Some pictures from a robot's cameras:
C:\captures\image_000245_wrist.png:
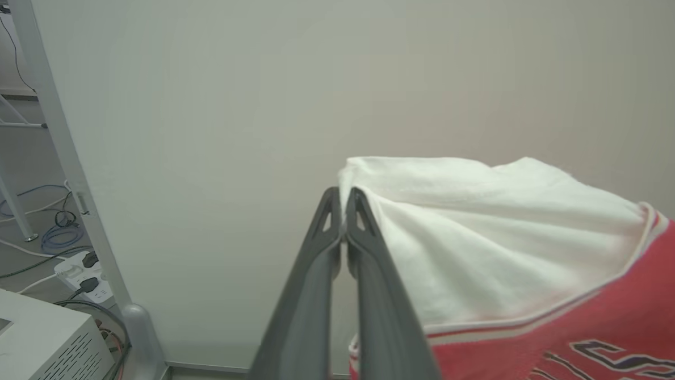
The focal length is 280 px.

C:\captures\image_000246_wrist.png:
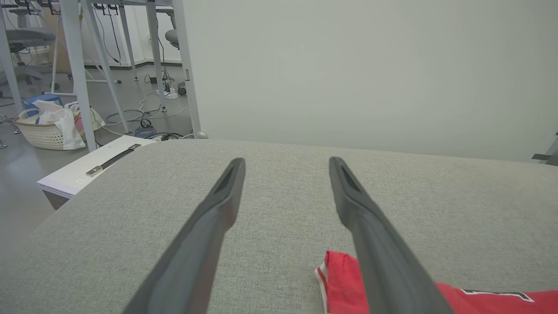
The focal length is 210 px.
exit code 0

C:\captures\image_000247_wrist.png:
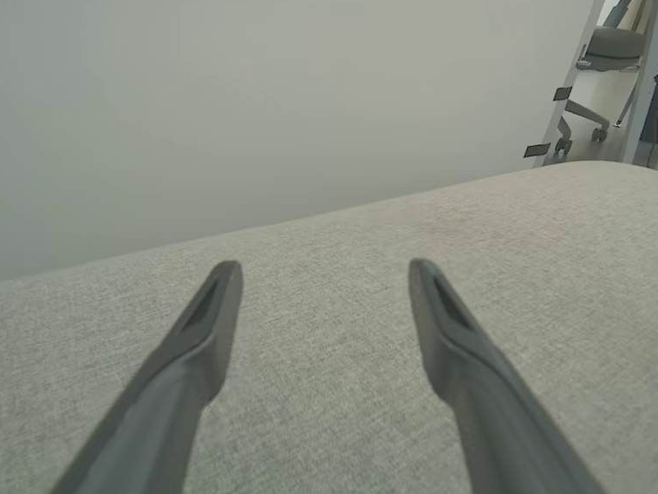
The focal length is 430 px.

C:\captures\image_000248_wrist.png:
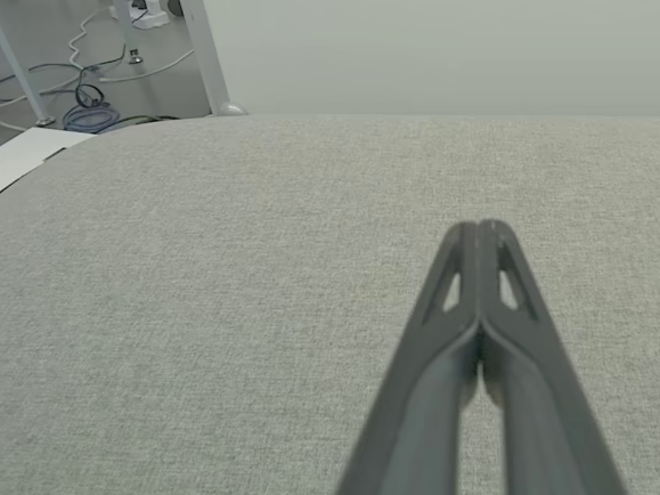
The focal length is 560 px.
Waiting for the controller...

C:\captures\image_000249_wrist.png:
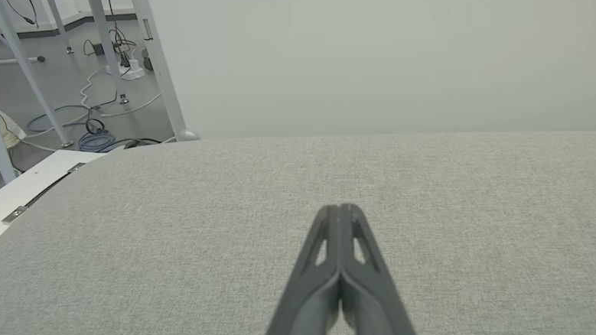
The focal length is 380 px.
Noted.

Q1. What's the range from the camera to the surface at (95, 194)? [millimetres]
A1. 412 millimeters

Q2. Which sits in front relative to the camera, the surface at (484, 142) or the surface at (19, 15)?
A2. the surface at (484, 142)

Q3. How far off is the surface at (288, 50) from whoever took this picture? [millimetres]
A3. 647 millimeters

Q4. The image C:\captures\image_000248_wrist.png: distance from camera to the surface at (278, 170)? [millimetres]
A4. 405 millimeters

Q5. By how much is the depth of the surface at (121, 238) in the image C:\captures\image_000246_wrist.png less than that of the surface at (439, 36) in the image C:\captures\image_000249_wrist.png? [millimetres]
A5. 342 millimeters

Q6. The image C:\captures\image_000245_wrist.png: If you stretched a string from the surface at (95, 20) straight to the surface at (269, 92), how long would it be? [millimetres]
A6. 174 millimeters

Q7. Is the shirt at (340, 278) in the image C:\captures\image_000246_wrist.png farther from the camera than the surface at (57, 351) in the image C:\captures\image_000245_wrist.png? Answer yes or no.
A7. no

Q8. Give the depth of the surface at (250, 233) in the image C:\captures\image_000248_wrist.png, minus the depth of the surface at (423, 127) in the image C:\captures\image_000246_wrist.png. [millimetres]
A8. -305 millimeters

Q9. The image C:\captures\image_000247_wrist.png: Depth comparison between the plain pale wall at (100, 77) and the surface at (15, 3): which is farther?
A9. the plain pale wall at (100, 77)

